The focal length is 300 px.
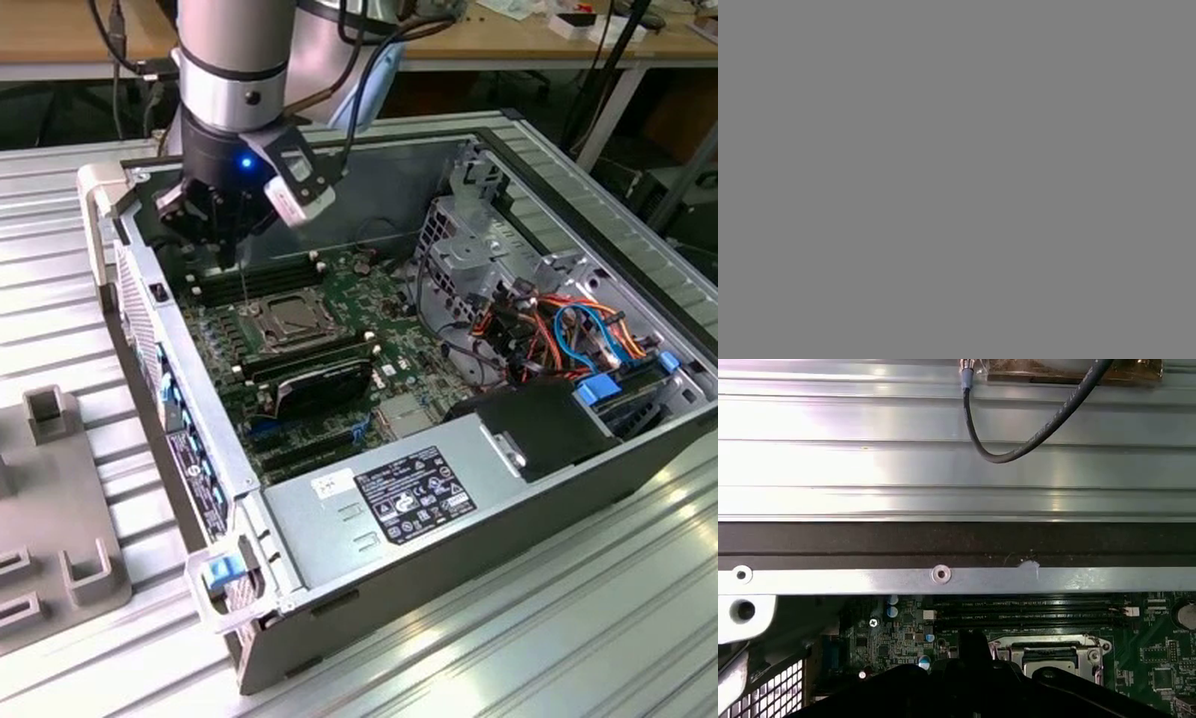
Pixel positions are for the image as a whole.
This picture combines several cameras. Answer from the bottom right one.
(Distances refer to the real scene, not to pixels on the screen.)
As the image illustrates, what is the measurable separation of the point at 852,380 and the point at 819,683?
25.0 centimetres

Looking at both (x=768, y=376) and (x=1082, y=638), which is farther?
(x=768, y=376)

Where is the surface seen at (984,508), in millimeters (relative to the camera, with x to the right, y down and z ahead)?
(25, -32, 263)

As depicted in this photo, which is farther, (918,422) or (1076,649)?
(918,422)

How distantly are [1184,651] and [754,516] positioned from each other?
0.367 metres

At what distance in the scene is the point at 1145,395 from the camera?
27.6 cm

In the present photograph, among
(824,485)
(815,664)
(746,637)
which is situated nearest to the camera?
(746,637)

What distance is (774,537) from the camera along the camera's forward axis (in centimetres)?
7.6

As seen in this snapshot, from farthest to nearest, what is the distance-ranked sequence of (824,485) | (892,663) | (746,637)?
1. (824,485)
2. (892,663)
3. (746,637)

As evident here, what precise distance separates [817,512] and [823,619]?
12.2 cm

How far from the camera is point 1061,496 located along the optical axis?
267 millimetres

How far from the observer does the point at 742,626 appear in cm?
7.5

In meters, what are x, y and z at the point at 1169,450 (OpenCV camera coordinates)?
(0.200, -0.087, 0.273)

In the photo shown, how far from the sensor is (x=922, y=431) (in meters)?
0.261

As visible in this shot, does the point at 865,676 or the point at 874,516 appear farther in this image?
the point at 874,516

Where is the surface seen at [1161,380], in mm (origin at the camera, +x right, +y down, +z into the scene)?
(191, -152, 271)

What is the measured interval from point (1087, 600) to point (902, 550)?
0.198 metres

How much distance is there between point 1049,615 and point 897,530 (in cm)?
18.5

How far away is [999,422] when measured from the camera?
267 millimetres

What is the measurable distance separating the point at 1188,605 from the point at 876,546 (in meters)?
0.261

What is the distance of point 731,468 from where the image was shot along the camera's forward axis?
0.236 meters

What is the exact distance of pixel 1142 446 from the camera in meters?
0.271

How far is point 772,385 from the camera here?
0.256 m
